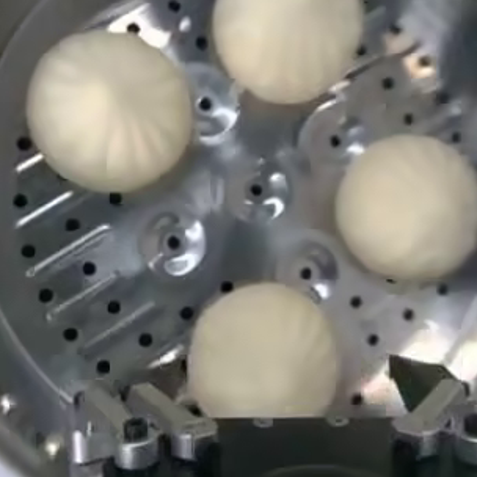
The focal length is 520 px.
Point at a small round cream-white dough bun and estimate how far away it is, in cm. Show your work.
Pixel: (109, 96)
Edges: (27, 112), (192, 112)
Apparent size = 192 - 27 = 165 px
Physical size ≈ 7.2 cm
Distance from the camera = focal length · physical size / apparent size = 520 · 7.2 / 165 = 22.7 cm
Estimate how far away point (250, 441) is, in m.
0.153
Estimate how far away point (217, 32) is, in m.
0.240
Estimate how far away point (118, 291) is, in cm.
26.2
